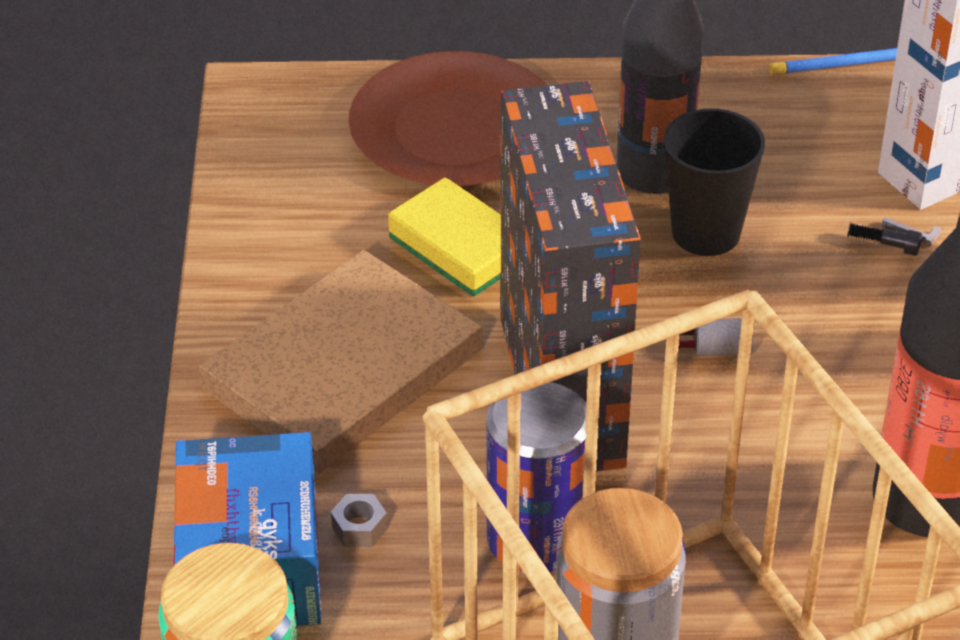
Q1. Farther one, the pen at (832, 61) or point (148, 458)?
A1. Point (148, 458)

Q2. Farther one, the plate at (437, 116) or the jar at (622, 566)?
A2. The plate

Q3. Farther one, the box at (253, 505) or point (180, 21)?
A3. Point (180, 21)

